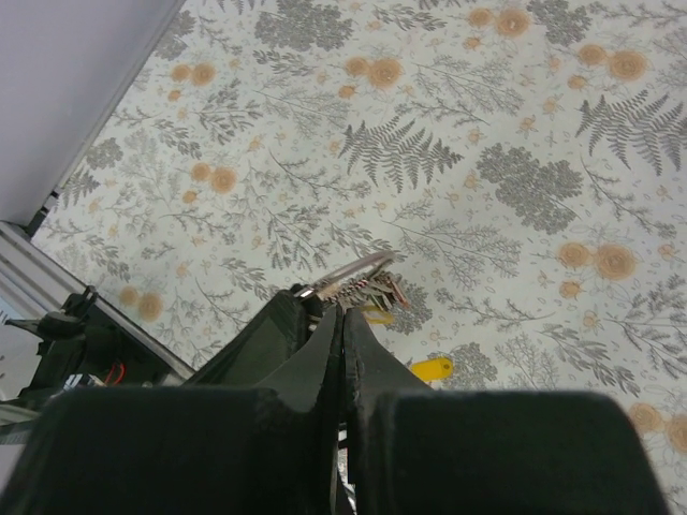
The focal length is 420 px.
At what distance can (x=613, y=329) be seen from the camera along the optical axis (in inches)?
17.29

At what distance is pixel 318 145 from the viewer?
0.563 metres

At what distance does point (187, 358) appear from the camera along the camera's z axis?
0.548 metres

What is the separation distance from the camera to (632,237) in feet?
1.482

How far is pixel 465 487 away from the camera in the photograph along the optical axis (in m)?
0.030

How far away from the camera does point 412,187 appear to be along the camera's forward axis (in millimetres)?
521

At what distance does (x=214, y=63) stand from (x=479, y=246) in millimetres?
476

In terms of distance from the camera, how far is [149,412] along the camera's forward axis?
0.109 feet

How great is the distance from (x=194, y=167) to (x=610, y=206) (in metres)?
0.536

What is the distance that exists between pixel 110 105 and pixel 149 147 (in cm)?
12.4

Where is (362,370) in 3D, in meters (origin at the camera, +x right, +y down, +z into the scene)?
(0.003, 0.023, 0.088)

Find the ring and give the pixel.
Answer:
(349,268)

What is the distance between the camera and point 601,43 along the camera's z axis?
1.643ft

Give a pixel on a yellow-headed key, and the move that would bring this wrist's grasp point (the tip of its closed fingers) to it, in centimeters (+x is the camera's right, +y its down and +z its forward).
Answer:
[435, 370], offset (9.9, 10.2, 32.0)

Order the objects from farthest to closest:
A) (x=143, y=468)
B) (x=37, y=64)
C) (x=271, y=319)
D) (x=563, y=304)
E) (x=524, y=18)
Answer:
(x=37, y=64) → (x=524, y=18) → (x=563, y=304) → (x=271, y=319) → (x=143, y=468)

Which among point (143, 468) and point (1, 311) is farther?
point (1, 311)

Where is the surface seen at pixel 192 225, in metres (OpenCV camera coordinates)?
(-0.216, -0.051, 0.585)

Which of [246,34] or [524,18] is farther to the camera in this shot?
[246,34]

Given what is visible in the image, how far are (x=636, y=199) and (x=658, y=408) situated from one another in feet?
0.724
